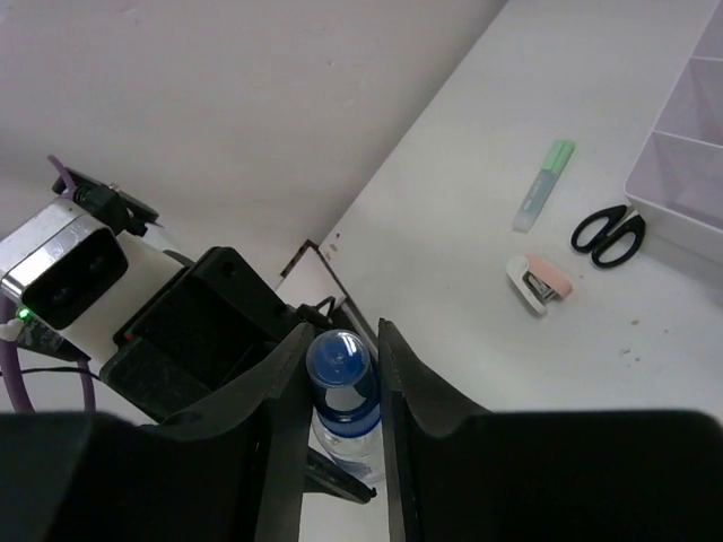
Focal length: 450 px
Q: I'm aiming for the scissors: left or right from here?
A: right
Q: What is the projected distance from the fingertips to the scissors along the approach direction, in centimetres? Round it. Just the number.
A: 23
Q: Determine how far the end effector tips are from the blue-capped glue bottle. Measure in centimetres. Round it. Just the number.
A: 3
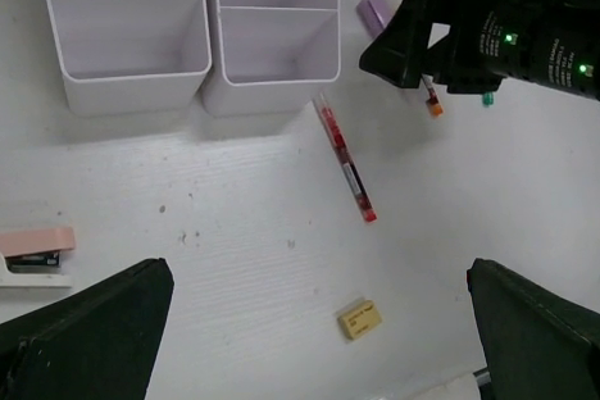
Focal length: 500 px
Q: I'm aiming for the white-pink stapler: left or right from here?
A: left
Q: What is the projected distance from the fingertips to the white-pink stapler along the approach direction, in centimetres? Round it. Just the number.
A: 10
Q: Determine how far the end effector tips are from the red pen near (337, 140). Measure in centimetres. Round it. Just the number.
A: 32
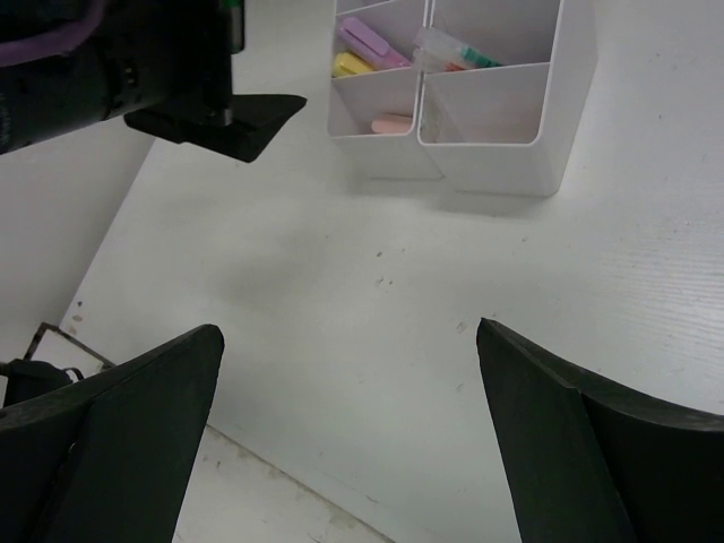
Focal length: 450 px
Q: What is the projected distance from the fingertips to the pink highlighter near (363, 40) along the approach direction, in centimetres? Round it. Just the number.
A: 31
Q: Determine how far the end effector tips are from the yellow highlighter near (347, 65). Measure in centimetres. Round it. Just the number.
A: 31
